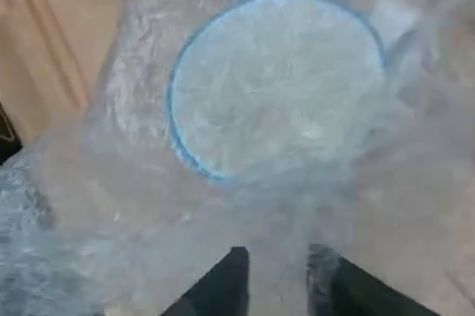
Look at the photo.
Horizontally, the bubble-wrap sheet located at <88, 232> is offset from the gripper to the left.
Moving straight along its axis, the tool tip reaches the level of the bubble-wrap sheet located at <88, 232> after 6 in.
